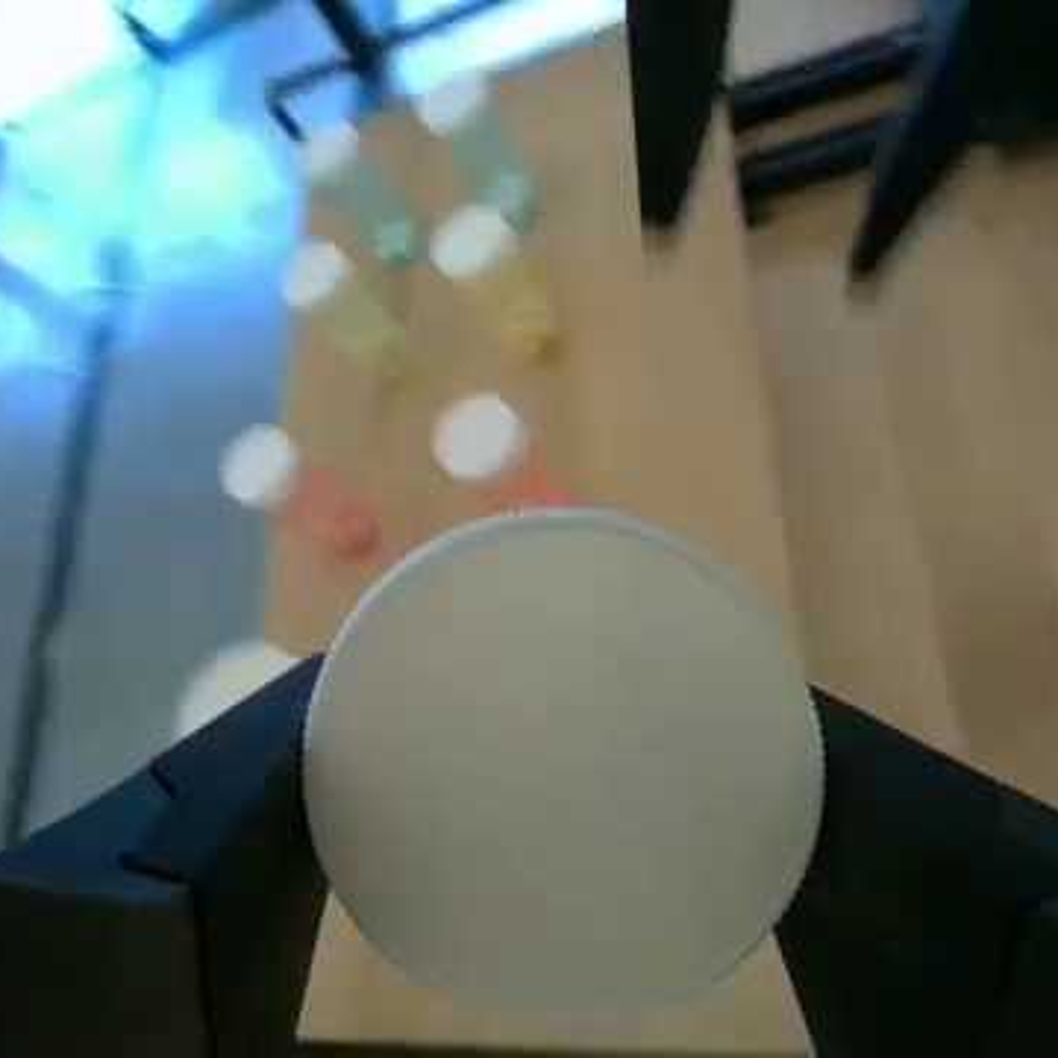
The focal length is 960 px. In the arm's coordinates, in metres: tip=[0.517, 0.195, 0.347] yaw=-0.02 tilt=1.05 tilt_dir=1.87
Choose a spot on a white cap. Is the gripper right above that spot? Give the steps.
White cap: at (562, 756)
Spot straight below the gripper: (547, 705)
Offset right in the picture ≈ 0.005 m
Offset up in the picture ≈ -0.012 m
Picture right, in the arm's axes = (cos(yaw), sin(yaw)) = (cos(-0.02), sin(-0.02)) = (1.000, -0.020)
Picture up, in the arm's axes = (-sin(yaw), cos(yaw)) = (0.020, 1.000)
Move = offset right * picture right + offset up * picture up = 0.005 * (1.000, -0.020) + (-0.012) * (0.020, 1.000) = (0.005, -0.012) m
New position = tip + move = (0.517, 0.195) + (0.005, -0.012) = (0.522, 0.183) m
Length of the move = sqrt(0.005^2 + (-0.012)^2) = 0.013 m
Lined up (within 0.02 m)? 0.013 < 0.02, so yes
